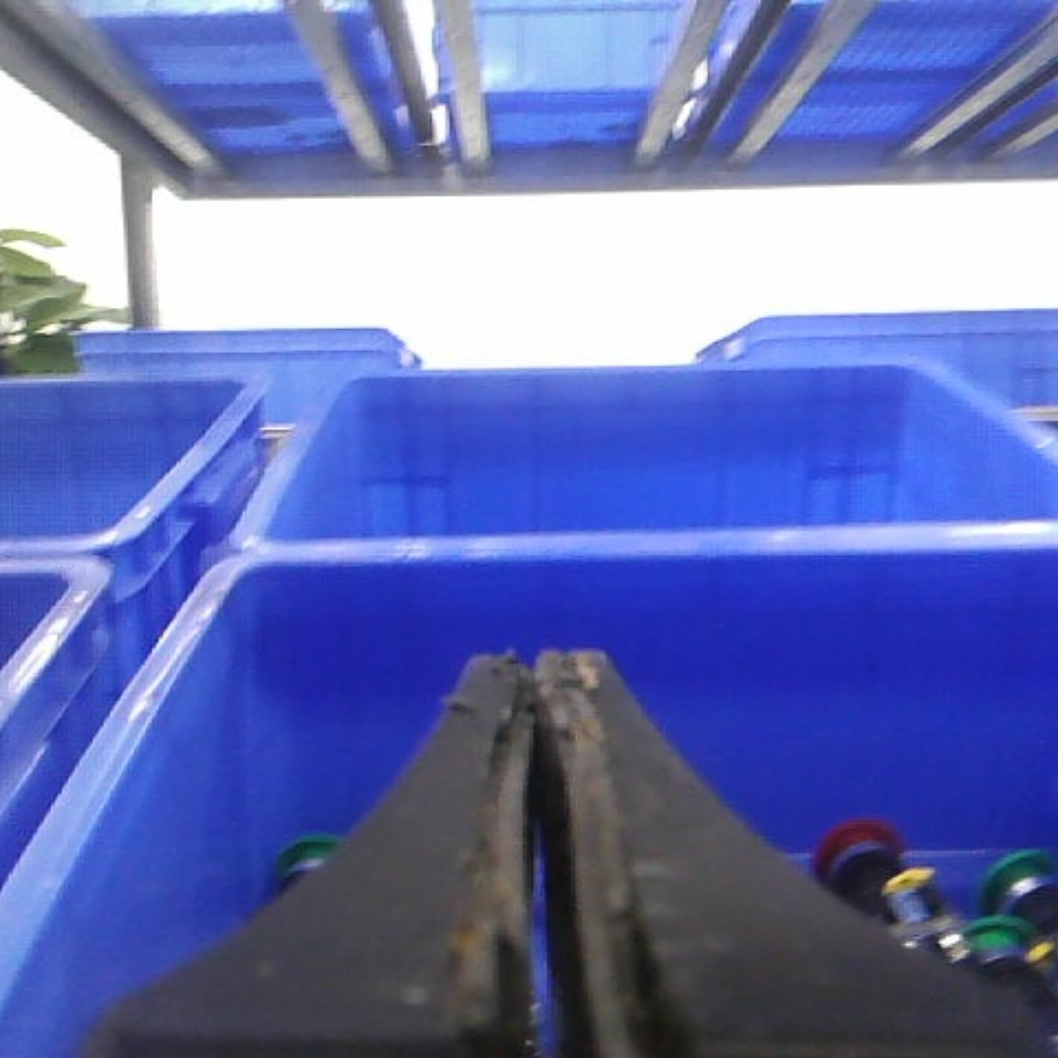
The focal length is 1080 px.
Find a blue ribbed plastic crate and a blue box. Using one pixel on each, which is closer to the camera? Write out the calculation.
Blue ribbed plastic crate: pixel (300, 369), depth ≈ 133.1 cm
Blue box: pixel (457, 452), depth ≈ 77.2 cm
Compare the depths: 77.2 < 133.1
Closer to the camera: blue box
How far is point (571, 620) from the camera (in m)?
0.48
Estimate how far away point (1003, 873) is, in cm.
46.6
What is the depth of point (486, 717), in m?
0.11
